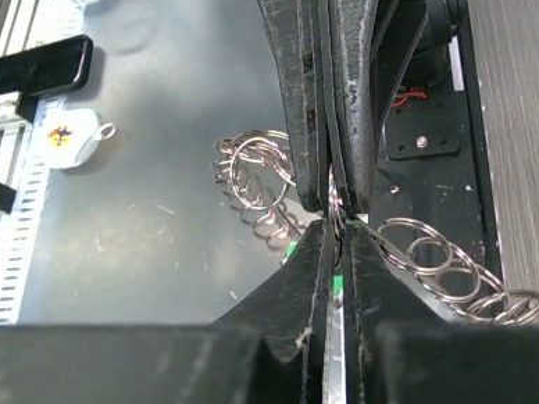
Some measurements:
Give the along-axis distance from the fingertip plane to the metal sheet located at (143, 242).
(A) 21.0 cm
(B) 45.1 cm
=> (A)
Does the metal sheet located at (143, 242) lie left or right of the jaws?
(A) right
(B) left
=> (B)
